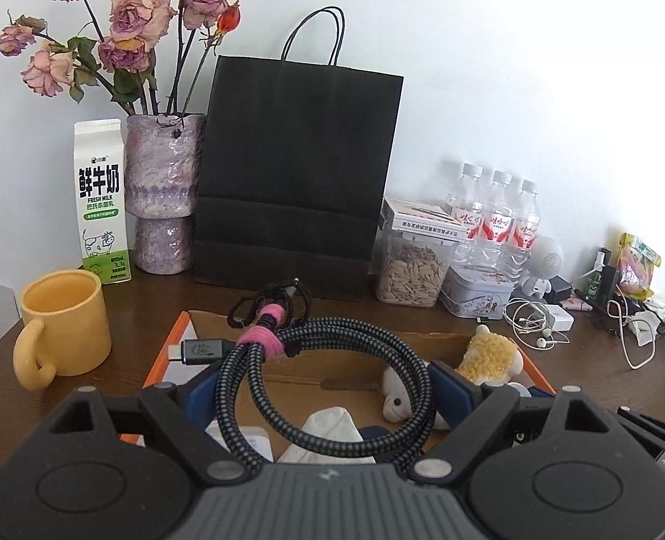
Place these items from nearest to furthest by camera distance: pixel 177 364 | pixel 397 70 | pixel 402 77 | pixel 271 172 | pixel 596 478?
pixel 596 478 < pixel 177 364 < pixel 402 77 < pixel 271 172 < pixel 397 70

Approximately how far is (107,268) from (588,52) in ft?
3.107

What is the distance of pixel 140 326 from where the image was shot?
377 mm

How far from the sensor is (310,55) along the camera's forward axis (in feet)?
1.569

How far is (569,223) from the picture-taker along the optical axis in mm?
618

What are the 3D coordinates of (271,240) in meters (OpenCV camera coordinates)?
(-0.084, -0.042, 0.487)

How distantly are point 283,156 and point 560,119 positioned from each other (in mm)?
527

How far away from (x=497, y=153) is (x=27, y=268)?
1.002 metres

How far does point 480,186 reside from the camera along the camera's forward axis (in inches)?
22.16

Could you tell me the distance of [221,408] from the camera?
113 millimetres

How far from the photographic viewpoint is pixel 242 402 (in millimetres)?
300

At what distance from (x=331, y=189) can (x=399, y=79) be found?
0.570 ft

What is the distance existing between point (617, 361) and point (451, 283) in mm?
346

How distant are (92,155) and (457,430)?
0.484m

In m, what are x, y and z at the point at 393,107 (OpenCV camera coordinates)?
(0.078, -0.209, 0.418)

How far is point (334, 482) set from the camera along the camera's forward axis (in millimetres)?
55

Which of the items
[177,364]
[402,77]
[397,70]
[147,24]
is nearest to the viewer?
[177,364]

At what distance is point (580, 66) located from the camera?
0.487 metres

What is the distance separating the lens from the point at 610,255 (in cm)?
62.8

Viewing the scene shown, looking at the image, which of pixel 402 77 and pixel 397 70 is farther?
pixel 397 70

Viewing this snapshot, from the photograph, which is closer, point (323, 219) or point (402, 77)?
point (402, 77)

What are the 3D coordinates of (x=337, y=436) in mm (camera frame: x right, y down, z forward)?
(3, 118, 233)

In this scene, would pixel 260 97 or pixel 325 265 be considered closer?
pixel 260 97
